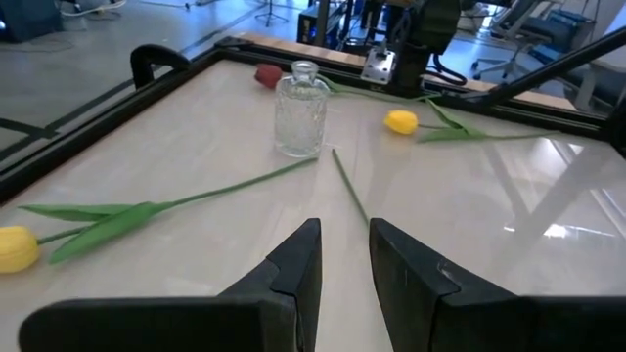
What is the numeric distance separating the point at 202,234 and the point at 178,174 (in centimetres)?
9.6

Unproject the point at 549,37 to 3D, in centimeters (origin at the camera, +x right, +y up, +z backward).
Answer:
(249.0, 151.1, -334.9)

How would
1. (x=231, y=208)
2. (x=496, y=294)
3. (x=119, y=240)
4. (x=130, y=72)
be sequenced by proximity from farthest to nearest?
(x=130, y=72), (x=231, y=208), (x=119, y=240), (x=496, y=294)

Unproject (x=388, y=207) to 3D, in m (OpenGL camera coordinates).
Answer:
(0.083, -0.033, -0.361)

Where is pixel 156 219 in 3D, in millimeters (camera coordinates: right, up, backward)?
(-155, -39, -307)

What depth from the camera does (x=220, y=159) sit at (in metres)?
0.389

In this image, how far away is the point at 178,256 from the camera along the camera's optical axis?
27.8 cm

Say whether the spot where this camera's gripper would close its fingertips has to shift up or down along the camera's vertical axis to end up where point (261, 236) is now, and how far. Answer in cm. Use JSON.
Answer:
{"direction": "down", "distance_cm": 3.6}

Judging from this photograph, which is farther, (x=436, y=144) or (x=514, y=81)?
(x=514, y=81)

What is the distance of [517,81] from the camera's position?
55.2 centimetres

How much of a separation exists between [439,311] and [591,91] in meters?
2.350

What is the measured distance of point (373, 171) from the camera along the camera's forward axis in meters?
0.410

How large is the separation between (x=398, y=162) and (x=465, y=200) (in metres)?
0.097

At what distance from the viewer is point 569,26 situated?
323.6 cm

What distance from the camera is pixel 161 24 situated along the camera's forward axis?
11.851 feet

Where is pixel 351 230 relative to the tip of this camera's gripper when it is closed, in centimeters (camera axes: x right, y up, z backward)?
(2.7, -3.4, -21.9)

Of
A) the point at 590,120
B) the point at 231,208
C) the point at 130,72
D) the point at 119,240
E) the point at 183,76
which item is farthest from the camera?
the point at 130,72

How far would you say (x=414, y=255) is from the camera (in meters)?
0.077

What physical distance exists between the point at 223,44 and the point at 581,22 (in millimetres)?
4055

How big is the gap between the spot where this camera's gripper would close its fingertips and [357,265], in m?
0.197

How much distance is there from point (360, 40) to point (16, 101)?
9.416ft

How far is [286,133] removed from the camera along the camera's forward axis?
1.299ft

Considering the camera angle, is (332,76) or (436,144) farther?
(332,76)

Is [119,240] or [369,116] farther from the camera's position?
[369,116]

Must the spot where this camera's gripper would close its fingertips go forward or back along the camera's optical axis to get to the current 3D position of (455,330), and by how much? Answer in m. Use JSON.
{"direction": "back", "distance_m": 0.057}

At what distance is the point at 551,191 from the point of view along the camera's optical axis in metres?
0.429

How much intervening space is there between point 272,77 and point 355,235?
341 mm
